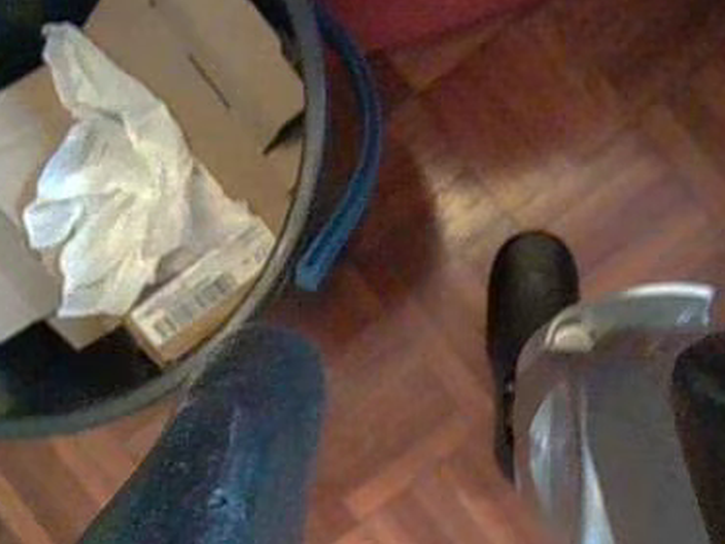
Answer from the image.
depth of the dark bin at [311, 70]: 37.8 cm.
d_depth(the point at [115, 55], the point at [278, 47]): 7.4 cm.
the point at [368, 461] z distance from camera: 63.1 cm.
spatial distance the point at [67, 102] to the dark bin at [311, 70]: 21.5 cm.
